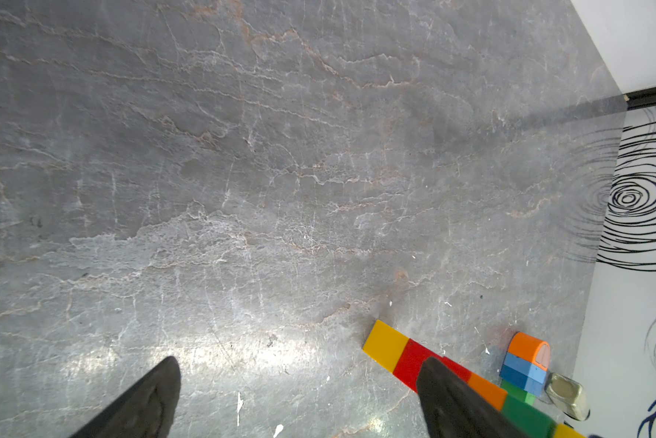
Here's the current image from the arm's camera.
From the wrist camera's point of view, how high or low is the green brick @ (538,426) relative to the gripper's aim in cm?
down by 5.6 cm
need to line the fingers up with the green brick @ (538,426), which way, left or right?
right
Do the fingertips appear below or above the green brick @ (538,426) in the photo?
above
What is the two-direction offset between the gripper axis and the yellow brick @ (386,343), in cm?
right by 7.8 cm, down by 10.4 cm
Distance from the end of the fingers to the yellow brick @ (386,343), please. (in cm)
around 16.0 cm
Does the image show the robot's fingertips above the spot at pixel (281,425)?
yes
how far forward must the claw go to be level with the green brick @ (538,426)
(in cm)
around 0.8 cm
